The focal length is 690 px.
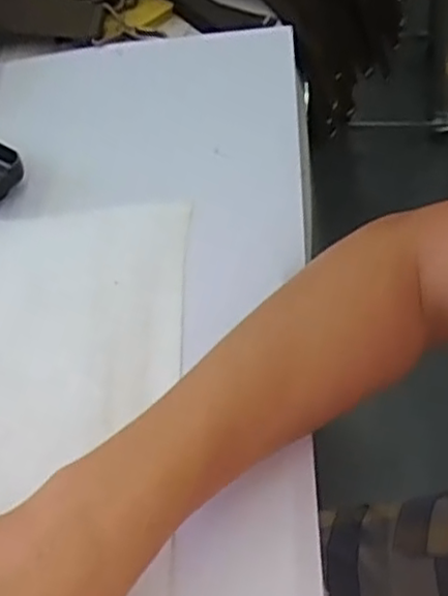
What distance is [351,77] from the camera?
781 mm

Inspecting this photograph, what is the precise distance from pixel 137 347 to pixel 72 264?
8.9cm

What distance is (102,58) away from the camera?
2.080ft

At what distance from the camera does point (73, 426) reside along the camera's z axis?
405 millimetres

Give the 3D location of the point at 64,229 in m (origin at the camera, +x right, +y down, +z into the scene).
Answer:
(-0.109, -0.045, 0.507)

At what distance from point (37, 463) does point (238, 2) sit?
464 millimetres

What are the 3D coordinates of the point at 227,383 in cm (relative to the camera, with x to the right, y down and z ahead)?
(0.2, 4.2, 33.4)

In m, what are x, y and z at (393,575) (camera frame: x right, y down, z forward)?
(0.128, 0.211, 0.495)

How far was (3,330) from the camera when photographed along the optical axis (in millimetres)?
457

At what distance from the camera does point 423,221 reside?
403mm

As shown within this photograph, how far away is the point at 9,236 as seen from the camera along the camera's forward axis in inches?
20.23

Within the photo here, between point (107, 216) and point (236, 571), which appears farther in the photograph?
point (107, 216)

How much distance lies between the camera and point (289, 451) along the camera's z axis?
1.183 feet

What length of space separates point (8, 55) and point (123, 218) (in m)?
0.255

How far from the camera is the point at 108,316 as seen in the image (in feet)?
1.471

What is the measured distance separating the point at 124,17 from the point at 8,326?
339 mm

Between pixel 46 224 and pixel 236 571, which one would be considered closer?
pixel 236 571

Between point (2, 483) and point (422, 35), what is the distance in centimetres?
164.9

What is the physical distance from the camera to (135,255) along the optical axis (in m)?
0.474

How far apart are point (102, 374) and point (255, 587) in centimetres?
15.9
